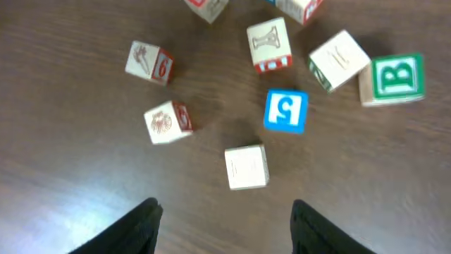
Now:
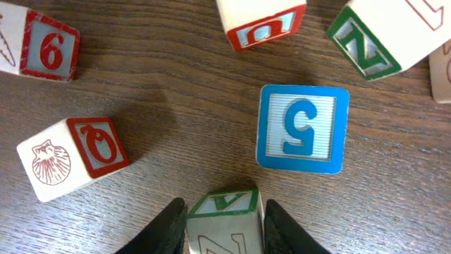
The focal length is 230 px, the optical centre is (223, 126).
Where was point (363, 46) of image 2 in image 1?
[319, 75]
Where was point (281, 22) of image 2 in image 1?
[281, 61]
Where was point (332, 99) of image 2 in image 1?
[300, 97]
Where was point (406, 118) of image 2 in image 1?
[348, 114]
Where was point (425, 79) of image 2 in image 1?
[358, 93]
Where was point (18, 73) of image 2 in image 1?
[150, 78]
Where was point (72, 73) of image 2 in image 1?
[168, 79]
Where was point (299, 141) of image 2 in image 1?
[284, 116]
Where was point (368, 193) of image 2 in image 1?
[326, 154]
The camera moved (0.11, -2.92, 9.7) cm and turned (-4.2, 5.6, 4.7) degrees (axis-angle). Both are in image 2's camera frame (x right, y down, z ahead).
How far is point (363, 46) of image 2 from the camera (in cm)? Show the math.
In image 1: (319, 75)
Lens distortion: small
Corrected for the turn = (319, 75) rotated by (4.2, -5.6, -4.7) degrees = (290, 52)
Parallax in x = 290 − 363 = -73 px
Pixels from centre = 290 − 223 = 67 px
Depth = (focal length × move right − pixels from centre × move ahead) ÷ parallax = (230 × 0.11 − 67 × 9.7) ÷ (-73) = (25.3 − 649.9) ÷ (-73) = -624.6 ÷ (-73) = 8.6 cm
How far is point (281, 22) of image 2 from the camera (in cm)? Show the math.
In image 1: (281, 61)
Lens distortion: small
Corrected for the turn = (281, 61) rotated by (4.2, -5.6, -4.7) degrees = (253, 40)
Parallax in x = 253 − 281 = -28 px
Pixels from centre = 253 − 223 = 30 px
Depth = (focal length × move right − pixels from centre × move ahead) ÷ parallax = (230 × 0.11 − 30 × 9.7) ÷ (-28) = (25.3 − 291) ÷ (-28) = -265.7 ÷ (-28) = 9.5 cm
